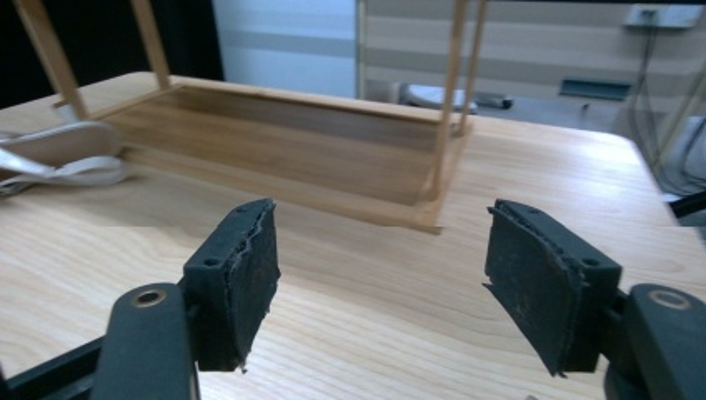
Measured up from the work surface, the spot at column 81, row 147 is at 1.0 in.
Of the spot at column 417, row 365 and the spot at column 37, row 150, the spot at column 417, row 365 is lower.
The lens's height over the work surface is 6.7 in.
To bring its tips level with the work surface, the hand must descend 4.0 in.
